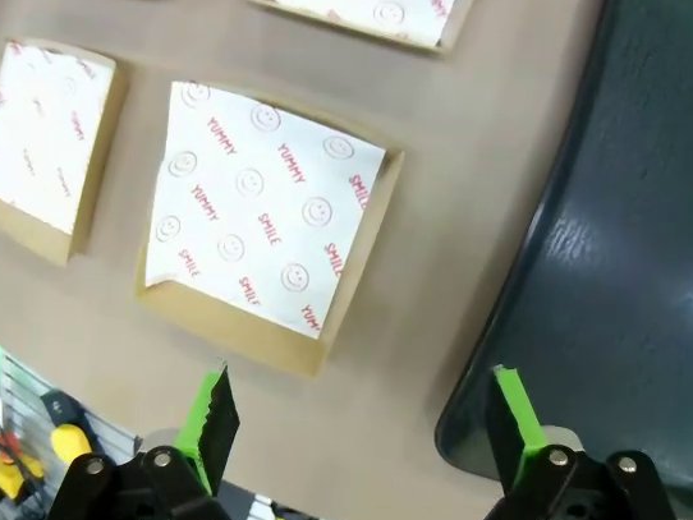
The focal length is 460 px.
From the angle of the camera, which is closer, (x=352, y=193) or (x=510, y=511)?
(x=510, y=511)

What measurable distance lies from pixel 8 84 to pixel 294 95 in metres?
0.240

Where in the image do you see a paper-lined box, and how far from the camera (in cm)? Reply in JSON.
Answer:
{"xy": [269, 224], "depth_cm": 28.2}

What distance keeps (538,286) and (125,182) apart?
0.904ft

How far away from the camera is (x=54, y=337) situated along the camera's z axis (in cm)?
32.9

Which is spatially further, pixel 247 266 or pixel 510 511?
pixel 247 266

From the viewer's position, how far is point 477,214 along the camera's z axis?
26.1cm

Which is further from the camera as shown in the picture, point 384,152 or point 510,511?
point 384,152

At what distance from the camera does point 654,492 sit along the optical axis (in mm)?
82

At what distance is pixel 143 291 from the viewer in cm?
28.1

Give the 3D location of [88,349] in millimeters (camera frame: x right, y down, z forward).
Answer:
(-204, 72, 325)

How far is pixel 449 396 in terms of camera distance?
26.2 cm

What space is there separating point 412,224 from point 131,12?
0.795 feet

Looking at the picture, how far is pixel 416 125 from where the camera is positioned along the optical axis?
25.7cm

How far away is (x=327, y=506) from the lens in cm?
32.0

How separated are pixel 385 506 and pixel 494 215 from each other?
22.4cm

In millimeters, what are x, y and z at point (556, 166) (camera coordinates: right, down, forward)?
(110, -49, 223)

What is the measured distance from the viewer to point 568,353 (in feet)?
0.860
